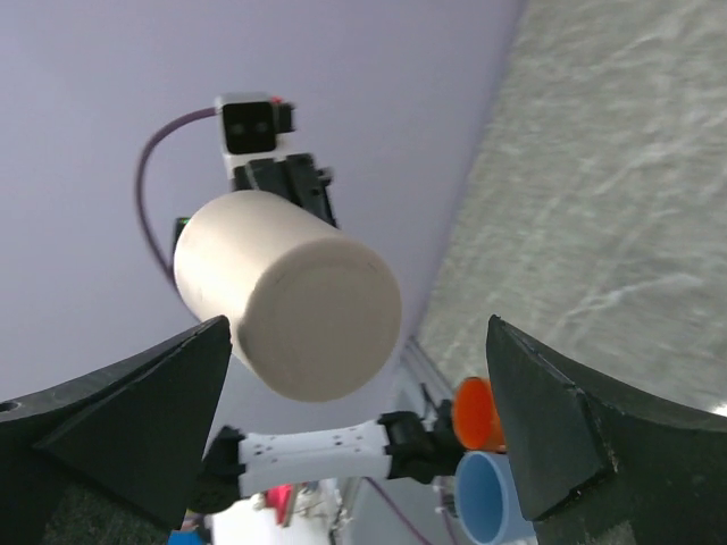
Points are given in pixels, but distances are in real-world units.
Give me the direct distance from the spot at pixel (x=398, y=444) to the spot at pixel (x=233, y=110).
Answer: Roughly 47.2 centimeters.
Give me the direct distance from the spot at pixel (x=319, y=345) to the spot at pixel (x=503, y=527).
Answer: Roughly 36.1 centimeters.
Give me the direct distance from the spot at pixel (x=468, y=371) to the spot at pixel (x=177, y=382).
Answer: Roughly 66.2 centimeters.
How far does the spot at pixel (x=468, y=371) lie from the point of view of this shot?
Answer: Roughly 72.4 centimeters.
quick check: the spot at pixel (x=319, y=345) or the spot at pixel (x=177, y=382) closer to cam?
Answer: The spot at pixel (x=177, y=382).
What's the camera depth reading for the spot at pixel (x=233, y=110)?
Answer: Roughly 33.0 centimeters.
So is the spot at pixel (x=570, y=144) further from the camera than 100 centimeters, would you say? Reply YES or NO.
Answer: NO.
Which object lies further away from the lens, the spot at pixel (x=503, y=527) or the spot at pixel (x=398, y=444)?
Answer: The spot at pixel (x=398, y=444).
